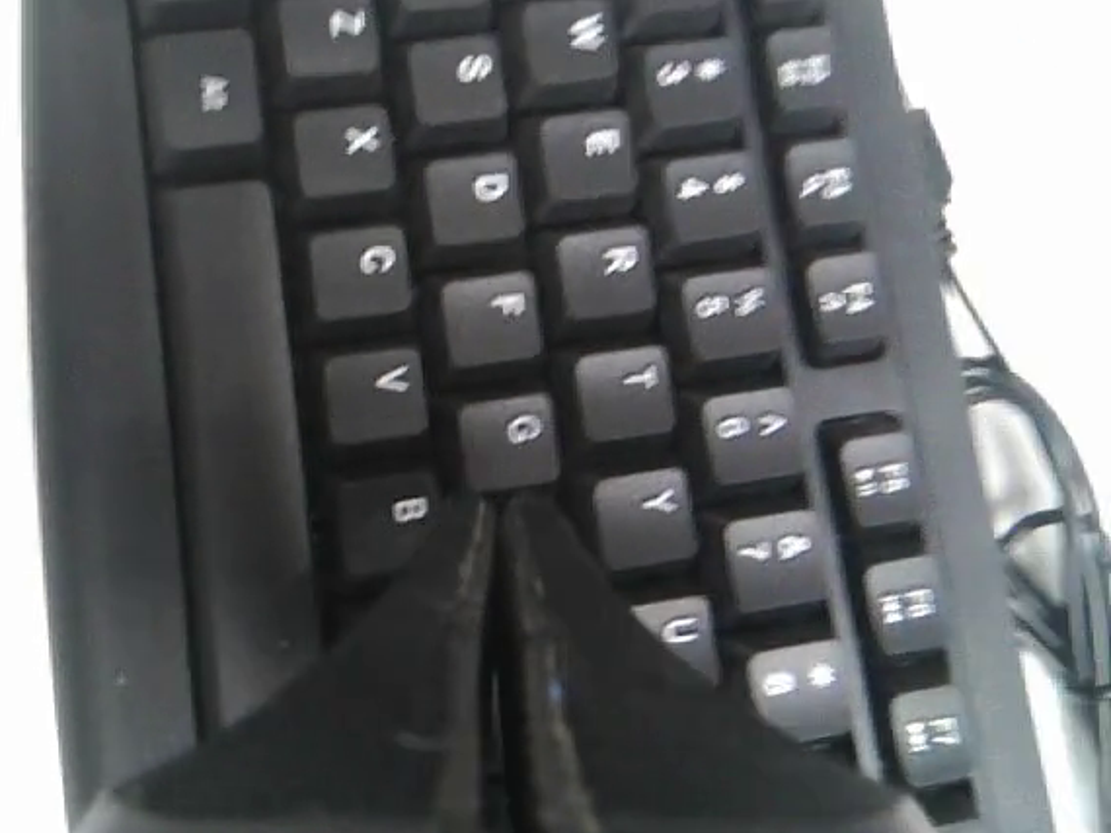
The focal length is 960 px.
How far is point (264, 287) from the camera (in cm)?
14.3
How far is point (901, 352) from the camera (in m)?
0.16
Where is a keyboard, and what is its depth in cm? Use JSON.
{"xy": [234, 406], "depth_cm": 14.1}
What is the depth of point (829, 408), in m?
0.15
